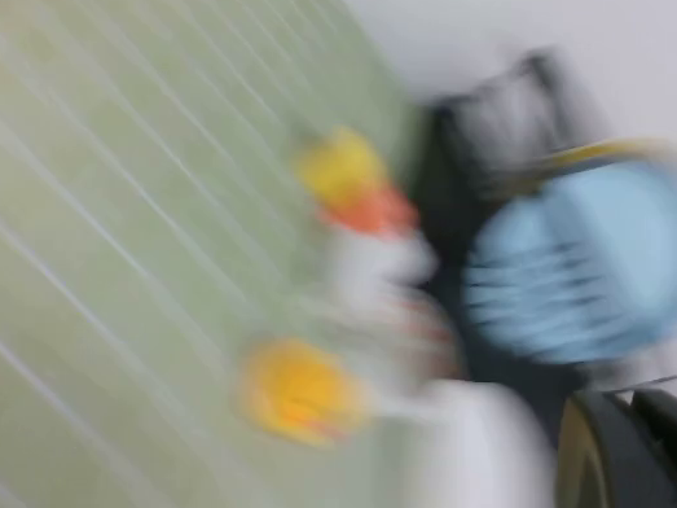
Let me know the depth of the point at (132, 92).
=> 40.0 centimeters
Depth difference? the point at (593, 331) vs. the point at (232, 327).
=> 31.2 centimeters
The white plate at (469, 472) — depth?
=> 56.4 centimeters
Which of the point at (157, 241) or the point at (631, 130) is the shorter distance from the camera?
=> the point at (157, 241)
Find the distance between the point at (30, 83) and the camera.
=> 34.2 centimeters
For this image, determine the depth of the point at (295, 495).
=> 38.2 centimeters
